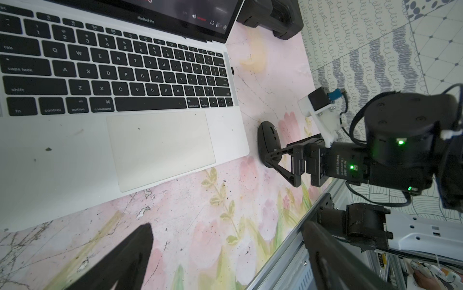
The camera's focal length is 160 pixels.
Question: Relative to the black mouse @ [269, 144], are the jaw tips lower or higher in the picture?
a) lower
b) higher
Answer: a

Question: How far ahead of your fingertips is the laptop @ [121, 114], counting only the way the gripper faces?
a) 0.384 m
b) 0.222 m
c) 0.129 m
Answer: c

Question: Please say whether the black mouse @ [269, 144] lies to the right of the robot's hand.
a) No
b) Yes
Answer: b

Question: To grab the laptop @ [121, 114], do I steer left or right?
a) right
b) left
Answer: b

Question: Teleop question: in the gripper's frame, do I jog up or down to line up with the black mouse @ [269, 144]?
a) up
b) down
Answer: b

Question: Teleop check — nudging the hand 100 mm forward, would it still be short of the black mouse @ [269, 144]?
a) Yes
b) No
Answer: a

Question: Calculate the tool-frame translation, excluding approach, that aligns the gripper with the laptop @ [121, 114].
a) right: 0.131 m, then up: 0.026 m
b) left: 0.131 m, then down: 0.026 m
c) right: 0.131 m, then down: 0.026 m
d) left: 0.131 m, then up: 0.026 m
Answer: d

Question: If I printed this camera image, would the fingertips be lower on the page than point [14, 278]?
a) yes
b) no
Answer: b

